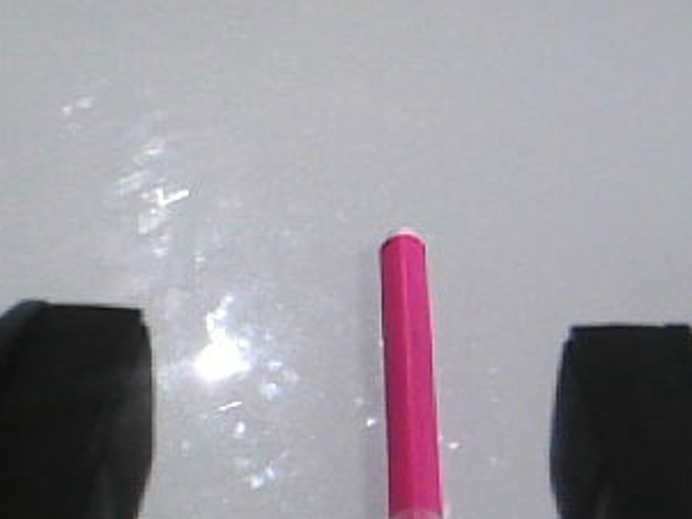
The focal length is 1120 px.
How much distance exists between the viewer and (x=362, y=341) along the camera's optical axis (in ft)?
1.21

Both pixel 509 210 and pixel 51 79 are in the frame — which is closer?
pixel 509 210

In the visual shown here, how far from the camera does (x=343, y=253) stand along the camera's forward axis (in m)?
0.39

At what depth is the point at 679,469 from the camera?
0.09m

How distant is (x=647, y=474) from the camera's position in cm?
9.1

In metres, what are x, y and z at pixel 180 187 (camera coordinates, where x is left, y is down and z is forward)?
(0.059, -0.026, 0.402)

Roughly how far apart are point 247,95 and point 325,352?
0.381ft

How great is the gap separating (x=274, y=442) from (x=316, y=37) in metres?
0.17

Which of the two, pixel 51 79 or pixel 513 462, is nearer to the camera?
pixel 513 462

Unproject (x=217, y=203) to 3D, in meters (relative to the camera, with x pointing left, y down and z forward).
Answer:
(0.045, -0.020, 0.398)

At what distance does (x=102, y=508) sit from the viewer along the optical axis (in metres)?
0.10

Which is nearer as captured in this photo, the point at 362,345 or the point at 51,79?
the point at 362,345

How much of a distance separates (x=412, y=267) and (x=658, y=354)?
26.0cm

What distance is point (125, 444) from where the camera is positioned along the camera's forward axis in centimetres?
10.3

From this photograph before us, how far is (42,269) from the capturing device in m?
0.38

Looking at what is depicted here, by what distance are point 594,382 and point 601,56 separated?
36.7cm

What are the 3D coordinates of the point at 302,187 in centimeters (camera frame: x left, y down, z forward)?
(1.6, -2.6, 40.4)

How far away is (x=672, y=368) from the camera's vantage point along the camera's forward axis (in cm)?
10.5

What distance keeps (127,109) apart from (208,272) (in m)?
0.08

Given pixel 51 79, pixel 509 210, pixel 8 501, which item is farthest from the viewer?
pixel 51 79

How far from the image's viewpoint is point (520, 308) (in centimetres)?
37.8

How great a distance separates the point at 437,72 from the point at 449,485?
0.17 m

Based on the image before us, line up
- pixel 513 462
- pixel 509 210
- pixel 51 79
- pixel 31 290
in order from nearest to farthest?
pixel 513 462
pixel 31 290
pixel 509 210
pixel 51 79
